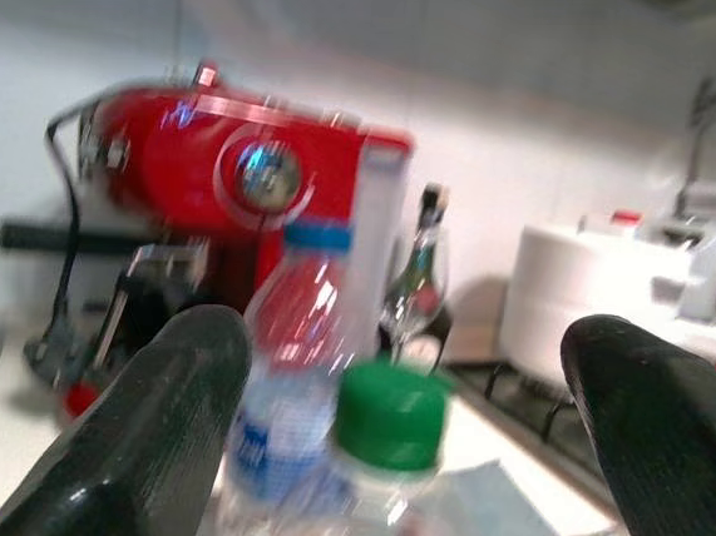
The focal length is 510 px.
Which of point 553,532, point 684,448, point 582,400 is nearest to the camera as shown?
point 684,448

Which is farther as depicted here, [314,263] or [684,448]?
[314,263]

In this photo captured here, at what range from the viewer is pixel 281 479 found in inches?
7.97

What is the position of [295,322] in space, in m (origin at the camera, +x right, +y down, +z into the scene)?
(-0.026, 0.023, 0.213)

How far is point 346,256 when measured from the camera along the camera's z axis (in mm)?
221

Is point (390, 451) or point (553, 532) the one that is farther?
point (553, 532)

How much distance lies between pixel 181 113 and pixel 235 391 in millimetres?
313

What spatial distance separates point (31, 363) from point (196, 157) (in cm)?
21.6

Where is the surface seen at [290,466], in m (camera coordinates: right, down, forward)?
(-0.027, 0.079, 0.202)

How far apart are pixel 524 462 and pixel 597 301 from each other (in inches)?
8.14

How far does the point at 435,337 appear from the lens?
0.59m

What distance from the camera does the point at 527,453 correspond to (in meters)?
0.46

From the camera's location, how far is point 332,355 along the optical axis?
0.21m

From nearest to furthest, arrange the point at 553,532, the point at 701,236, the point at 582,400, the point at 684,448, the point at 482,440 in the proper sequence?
the point at 684,448
the point at 582,400
the point at 553,532
the point at 482,440
the point at 701,236

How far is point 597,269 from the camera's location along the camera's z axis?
0.55 metres

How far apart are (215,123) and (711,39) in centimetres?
90.0

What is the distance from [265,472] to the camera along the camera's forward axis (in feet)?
0.67

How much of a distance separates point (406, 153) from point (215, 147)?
15.9cm

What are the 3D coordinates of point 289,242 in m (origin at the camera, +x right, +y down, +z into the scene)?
(-0.030, -0.011, 0.223)

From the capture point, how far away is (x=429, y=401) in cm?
14.1

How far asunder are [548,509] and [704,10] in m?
0.86

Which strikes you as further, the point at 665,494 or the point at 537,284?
the point at 537,284

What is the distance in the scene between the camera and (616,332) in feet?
0.28
